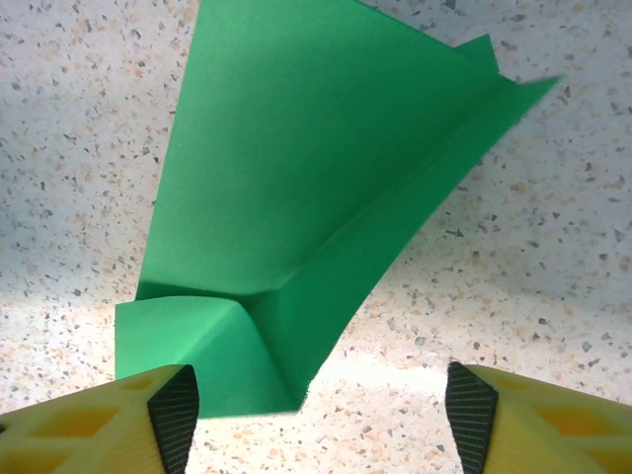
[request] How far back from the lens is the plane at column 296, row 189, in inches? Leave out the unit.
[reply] 4.9
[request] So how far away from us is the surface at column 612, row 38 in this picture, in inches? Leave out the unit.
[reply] 4.1
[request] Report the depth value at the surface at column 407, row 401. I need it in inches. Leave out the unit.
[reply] 5.3
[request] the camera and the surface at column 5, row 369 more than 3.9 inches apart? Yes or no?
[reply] yes
